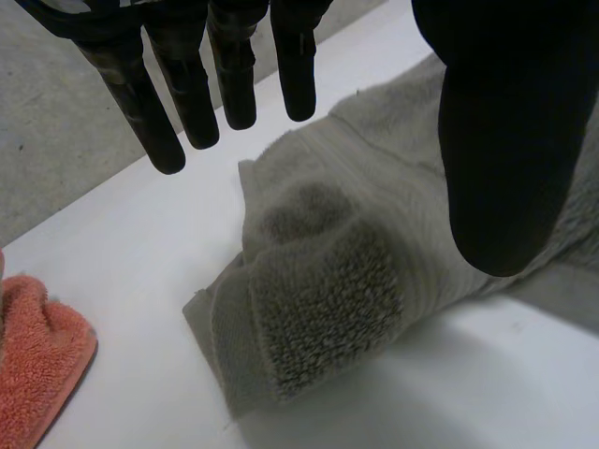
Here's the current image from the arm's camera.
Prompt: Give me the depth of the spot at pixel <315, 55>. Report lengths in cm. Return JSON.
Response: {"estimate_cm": 65.1}

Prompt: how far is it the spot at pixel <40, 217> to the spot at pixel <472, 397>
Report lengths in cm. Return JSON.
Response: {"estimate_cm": 61.8}

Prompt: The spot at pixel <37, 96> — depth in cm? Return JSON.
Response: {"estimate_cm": 51.1}

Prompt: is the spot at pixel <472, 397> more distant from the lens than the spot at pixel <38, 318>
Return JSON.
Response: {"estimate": false}

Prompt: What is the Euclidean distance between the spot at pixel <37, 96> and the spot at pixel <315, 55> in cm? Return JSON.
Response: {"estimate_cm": 43.8}

